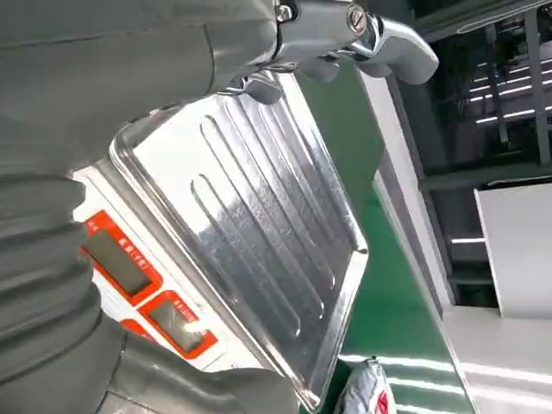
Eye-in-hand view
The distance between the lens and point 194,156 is 26.1 centimeters.
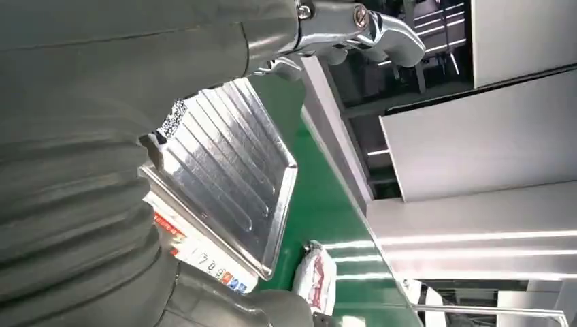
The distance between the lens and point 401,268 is 231.3 centimeters.
